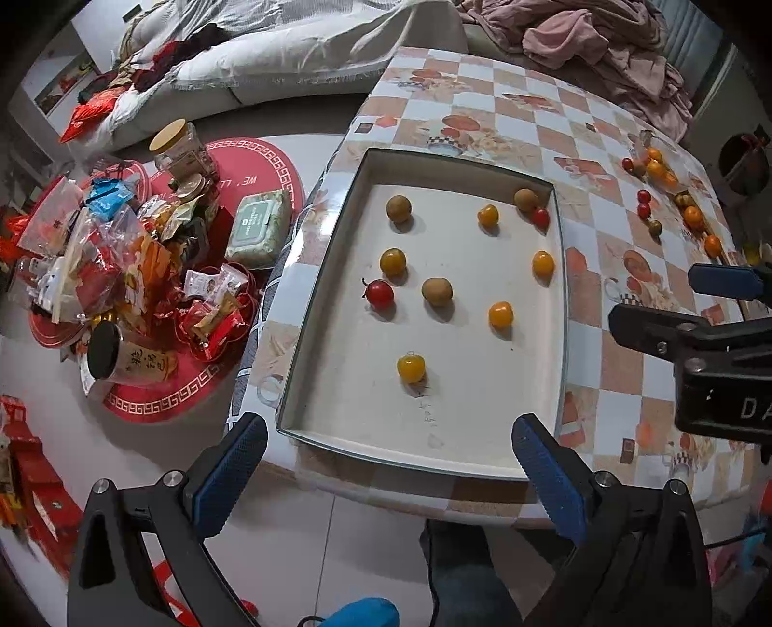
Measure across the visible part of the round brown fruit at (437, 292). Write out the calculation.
Physical size ≈ 2.6 cm
Edge pixels: (421, 292), (452, 292)
Size in the image = 452 − 421 = 31 px
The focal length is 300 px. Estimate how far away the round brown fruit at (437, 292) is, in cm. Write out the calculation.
Depth = focal length × physical size / size in the image = 300 × 2.6 / 31 = 25.2 cm
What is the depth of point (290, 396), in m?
0.219
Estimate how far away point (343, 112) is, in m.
1.102
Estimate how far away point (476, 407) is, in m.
0.231
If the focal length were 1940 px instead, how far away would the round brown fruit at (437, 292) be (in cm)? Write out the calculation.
Depth = focal length × physical size / size in the image = 1940 × 2.6 / 31 = 162.7 cm
